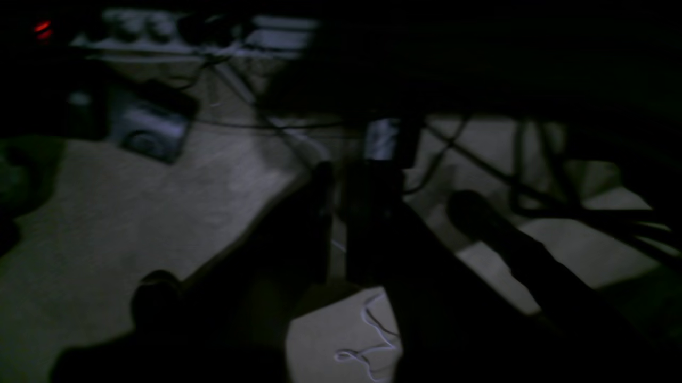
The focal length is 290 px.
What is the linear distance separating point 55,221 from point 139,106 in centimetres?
36.9

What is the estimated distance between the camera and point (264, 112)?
57.7 centimetres

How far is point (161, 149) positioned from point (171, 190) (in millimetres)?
106

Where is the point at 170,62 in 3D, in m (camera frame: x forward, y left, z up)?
(0.506, 0.311, 0.233)

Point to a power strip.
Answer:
[157,30]

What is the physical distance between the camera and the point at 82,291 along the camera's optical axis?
0.74 meters

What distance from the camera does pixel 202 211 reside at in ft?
2.24

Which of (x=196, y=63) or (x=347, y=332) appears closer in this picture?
(x=196, y=63)

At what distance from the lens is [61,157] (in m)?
0.58

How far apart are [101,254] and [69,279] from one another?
12.6 centimetres

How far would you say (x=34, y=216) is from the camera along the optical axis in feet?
2.07

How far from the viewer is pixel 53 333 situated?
0.80 meters

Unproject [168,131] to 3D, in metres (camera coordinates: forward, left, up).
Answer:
(0.564, 0.348, 0.123)

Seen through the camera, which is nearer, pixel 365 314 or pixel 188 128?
pixel 188 128

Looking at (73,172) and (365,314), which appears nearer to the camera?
(73,172)

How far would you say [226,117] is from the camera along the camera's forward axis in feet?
1.91

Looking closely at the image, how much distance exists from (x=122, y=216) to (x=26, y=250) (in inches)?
10.04

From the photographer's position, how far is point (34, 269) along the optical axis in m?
0.69
